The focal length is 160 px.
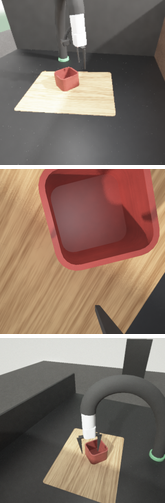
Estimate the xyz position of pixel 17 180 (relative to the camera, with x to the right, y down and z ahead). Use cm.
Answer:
(-10.0, -11.0, 23.4)

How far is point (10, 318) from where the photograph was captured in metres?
0.273

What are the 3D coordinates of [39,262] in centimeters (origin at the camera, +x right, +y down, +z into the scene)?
(-7.1, 1.8, 26.1)

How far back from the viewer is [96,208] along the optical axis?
253 mm

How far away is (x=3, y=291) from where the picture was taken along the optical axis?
0.263 m

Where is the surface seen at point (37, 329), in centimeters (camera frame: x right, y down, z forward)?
(-7.9, 13.8, 28.2)

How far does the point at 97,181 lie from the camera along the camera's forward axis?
0.246 metres

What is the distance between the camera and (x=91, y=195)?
9.78 inches

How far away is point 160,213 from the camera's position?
0.270 meters

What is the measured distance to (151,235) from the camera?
192 millimetres

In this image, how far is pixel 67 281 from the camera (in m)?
0.272

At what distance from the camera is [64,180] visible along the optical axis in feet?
0.716

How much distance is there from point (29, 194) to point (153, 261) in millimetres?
231

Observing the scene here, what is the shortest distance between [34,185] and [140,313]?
11.09 inches

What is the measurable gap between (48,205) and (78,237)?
98 millimetres
